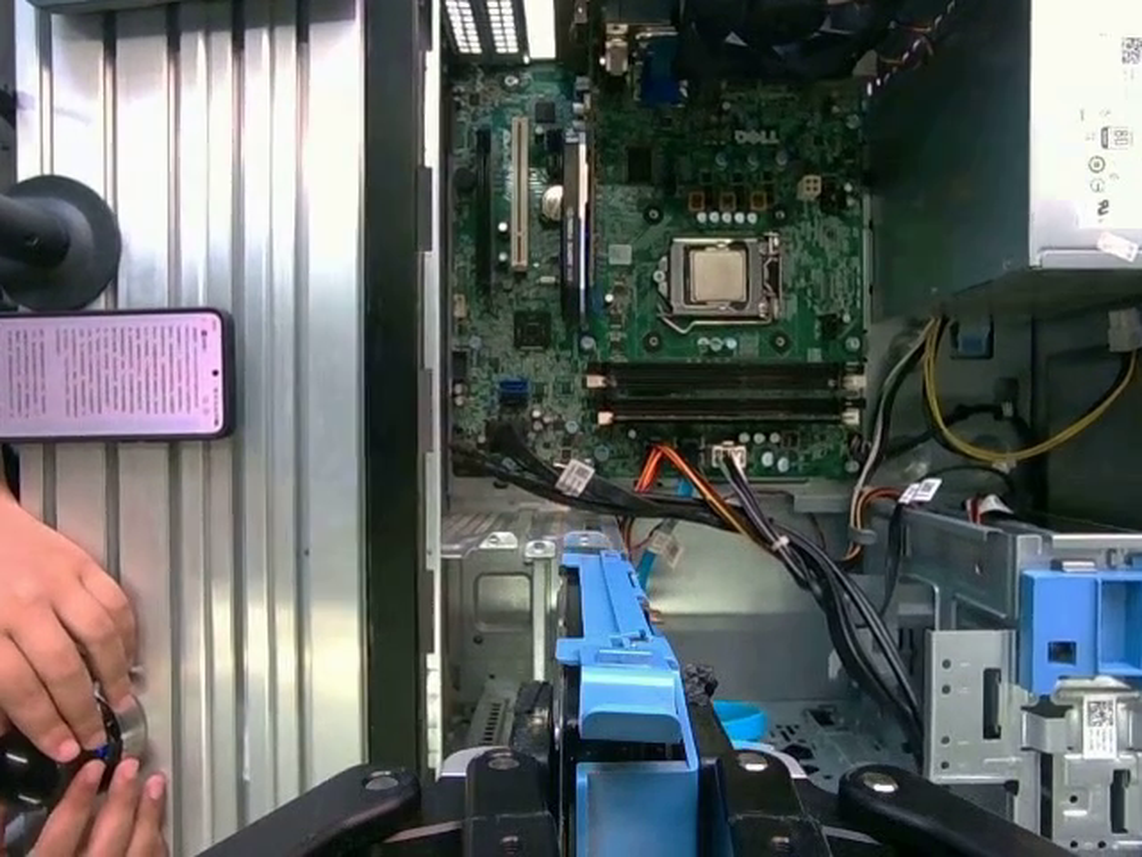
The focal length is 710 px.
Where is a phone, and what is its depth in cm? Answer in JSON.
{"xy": [120, 374], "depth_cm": 42.2}
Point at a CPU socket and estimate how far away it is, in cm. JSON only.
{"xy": [723, 277], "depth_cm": 41.1}
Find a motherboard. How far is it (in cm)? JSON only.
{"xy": [655, 241], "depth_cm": 41.5}
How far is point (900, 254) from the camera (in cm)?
38.9
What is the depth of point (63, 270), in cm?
42.5
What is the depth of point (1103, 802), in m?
0.277
